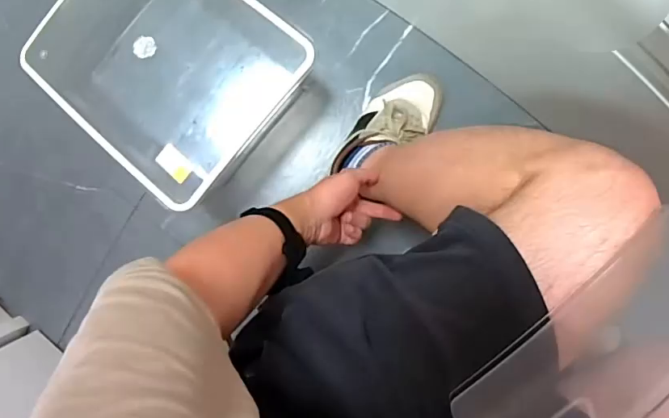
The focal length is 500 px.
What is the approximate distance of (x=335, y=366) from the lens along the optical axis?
0.381 meters

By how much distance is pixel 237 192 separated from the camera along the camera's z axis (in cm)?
83.8

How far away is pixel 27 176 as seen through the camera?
82.7 cm

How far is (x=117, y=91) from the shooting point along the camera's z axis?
795mm

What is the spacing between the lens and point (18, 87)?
851mm

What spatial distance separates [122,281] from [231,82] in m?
0.565

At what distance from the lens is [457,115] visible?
82.5 cm

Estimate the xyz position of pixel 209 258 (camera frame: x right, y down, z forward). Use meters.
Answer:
(-0.101, 0.040, 0.392)

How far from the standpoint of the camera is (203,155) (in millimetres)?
808

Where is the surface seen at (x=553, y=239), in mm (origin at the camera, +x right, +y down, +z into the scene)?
(164, 22, 348)

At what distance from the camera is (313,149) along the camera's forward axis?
83.8cm

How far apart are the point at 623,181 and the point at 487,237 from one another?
125 mm

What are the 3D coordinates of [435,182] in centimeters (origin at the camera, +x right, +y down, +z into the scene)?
(10.0, -2.7, 48.6)

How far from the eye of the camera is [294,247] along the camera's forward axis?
20.00 inches

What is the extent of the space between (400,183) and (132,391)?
414 millimetres

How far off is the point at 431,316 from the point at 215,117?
560mm

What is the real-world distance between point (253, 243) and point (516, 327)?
0.234 meters

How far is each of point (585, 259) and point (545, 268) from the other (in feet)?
0.104
